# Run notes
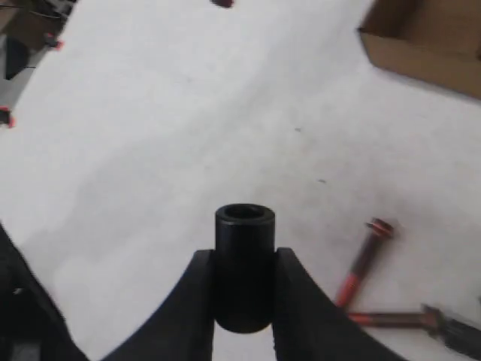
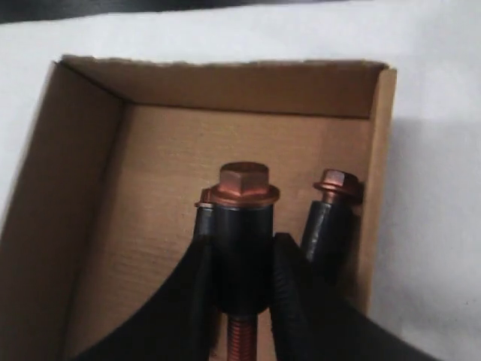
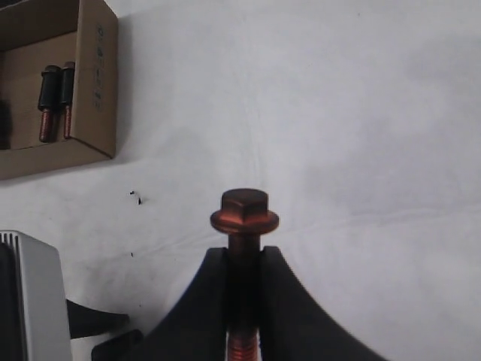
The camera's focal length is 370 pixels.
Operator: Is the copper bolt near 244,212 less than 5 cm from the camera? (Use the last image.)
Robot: Nope
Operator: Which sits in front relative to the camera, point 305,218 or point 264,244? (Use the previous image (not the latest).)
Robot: point 264,244
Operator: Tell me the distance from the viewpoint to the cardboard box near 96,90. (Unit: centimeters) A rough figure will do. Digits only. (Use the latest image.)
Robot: 31
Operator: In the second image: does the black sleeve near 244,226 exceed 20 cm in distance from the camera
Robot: Nope
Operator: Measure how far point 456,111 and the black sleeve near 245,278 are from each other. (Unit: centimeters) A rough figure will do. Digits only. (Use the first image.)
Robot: 26
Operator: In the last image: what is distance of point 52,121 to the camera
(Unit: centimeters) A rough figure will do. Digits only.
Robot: 35
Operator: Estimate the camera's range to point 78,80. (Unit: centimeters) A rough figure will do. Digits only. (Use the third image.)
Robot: 29
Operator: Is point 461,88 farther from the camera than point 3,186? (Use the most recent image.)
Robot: Nope
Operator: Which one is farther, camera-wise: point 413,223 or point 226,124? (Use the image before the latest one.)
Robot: point 226,124
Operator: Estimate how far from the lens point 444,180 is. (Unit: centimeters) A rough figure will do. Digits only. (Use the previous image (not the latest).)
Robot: 18
